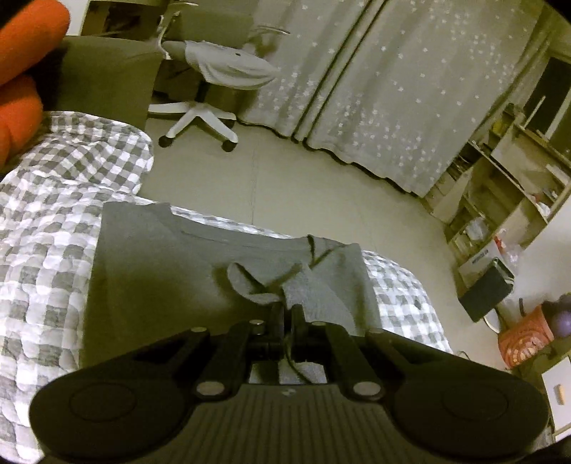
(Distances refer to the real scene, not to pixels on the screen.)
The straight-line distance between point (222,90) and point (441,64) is 1.4 m.
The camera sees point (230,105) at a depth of 1.4 m.
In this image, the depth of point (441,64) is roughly 1.2 m.
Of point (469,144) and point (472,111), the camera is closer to point (472,111).
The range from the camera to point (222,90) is 1.3 m.
